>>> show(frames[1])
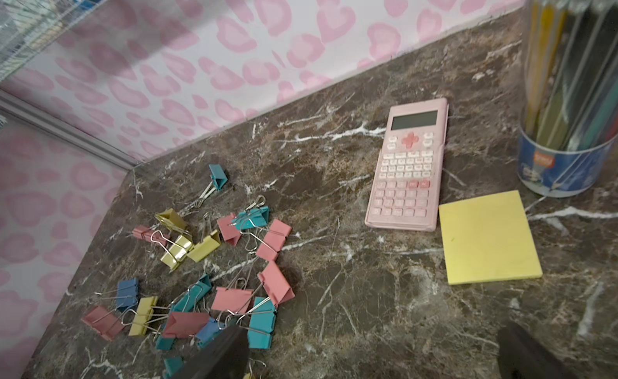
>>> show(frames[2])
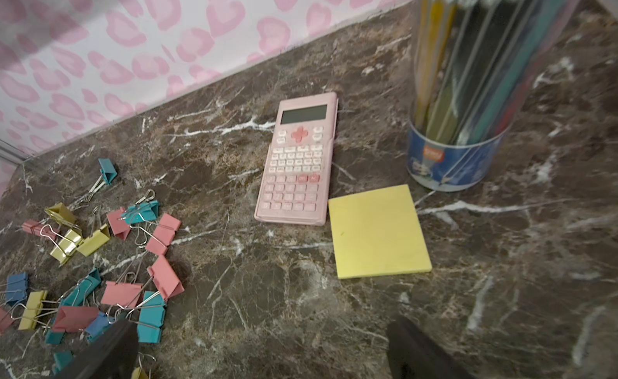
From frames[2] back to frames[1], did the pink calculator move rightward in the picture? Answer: yes
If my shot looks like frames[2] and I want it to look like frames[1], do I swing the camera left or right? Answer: left
